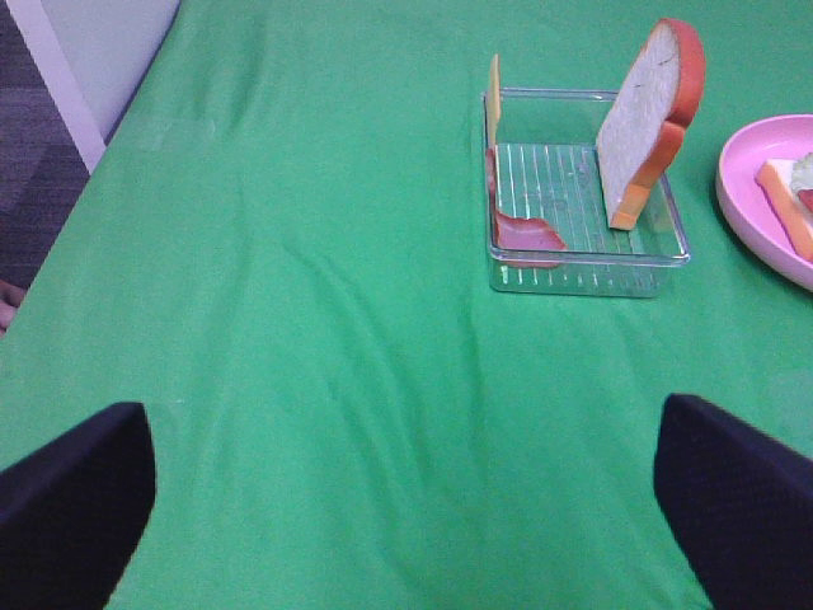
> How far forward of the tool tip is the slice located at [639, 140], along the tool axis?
Approx. 36.1 centimetres.
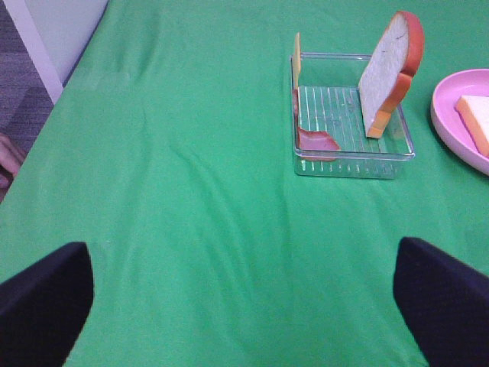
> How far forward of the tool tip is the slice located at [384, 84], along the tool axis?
Approx. 36.1 centimetres.
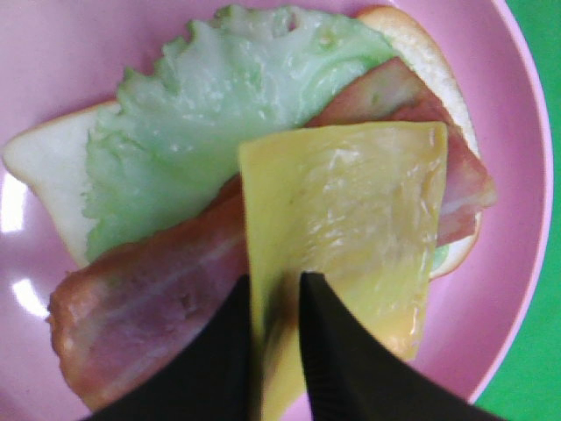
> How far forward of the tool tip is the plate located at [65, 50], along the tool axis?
Approx. 3.3 centimetres.
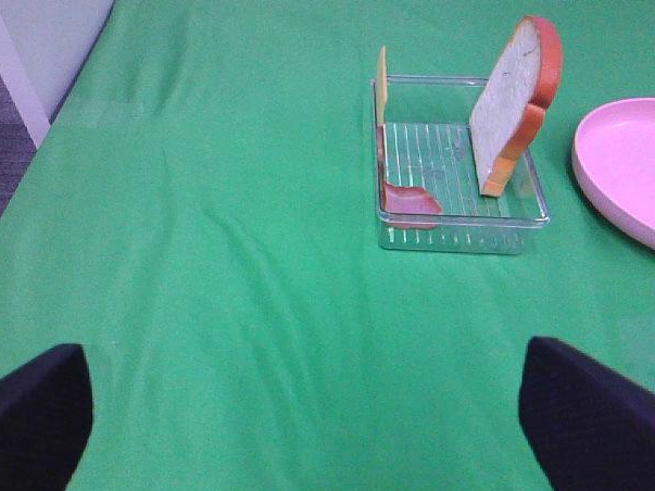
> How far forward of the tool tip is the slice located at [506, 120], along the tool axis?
Approx. 36.1 centimetres.
